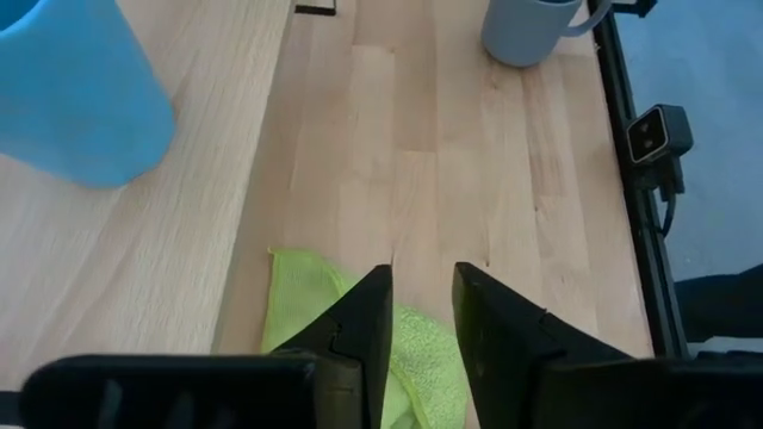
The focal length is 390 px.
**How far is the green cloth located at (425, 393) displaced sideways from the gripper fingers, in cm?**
right: 1.9

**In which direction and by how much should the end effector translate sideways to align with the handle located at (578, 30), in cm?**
right: 19.5

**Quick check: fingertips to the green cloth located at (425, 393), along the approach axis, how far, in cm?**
12.6

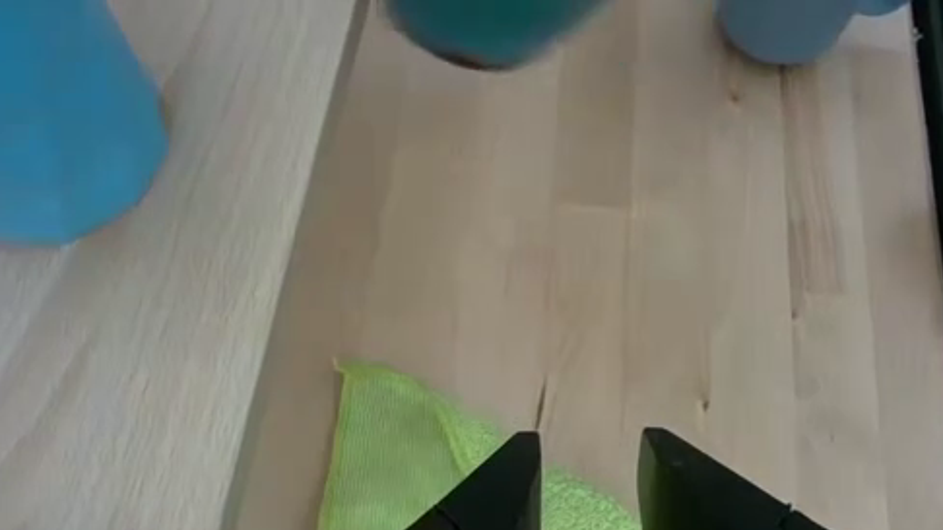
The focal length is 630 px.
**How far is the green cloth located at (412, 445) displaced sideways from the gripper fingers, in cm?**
left: 7.1

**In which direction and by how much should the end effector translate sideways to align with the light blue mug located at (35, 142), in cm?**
left: 13.4

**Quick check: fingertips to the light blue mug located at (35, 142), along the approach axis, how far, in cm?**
6.6

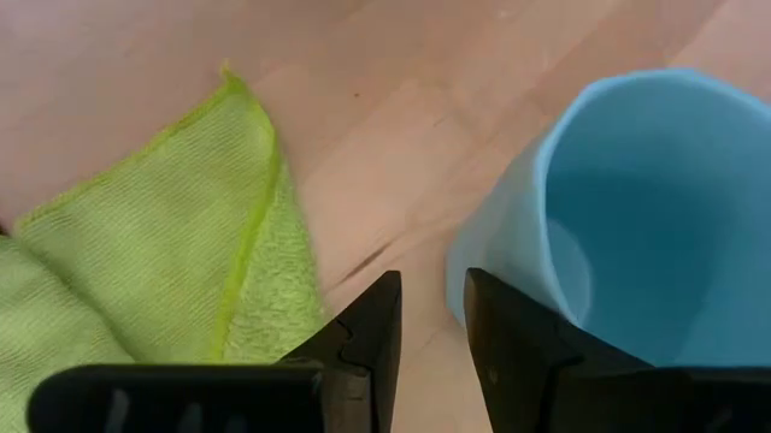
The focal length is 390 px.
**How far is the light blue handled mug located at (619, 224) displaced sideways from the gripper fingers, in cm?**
right: 8.1

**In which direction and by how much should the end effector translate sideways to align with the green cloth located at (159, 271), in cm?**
left: 10.1

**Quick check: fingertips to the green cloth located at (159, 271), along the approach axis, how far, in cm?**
4.0

